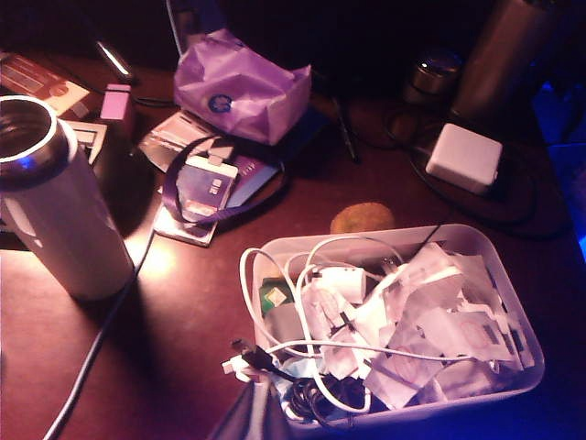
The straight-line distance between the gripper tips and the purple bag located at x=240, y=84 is 16.4 inches.
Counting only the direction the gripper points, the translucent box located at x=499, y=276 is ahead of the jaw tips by 9.5 inches.
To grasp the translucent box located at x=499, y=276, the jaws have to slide right.
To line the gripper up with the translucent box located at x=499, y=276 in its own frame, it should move 7.3 inches to the right and 5.7 inches down.
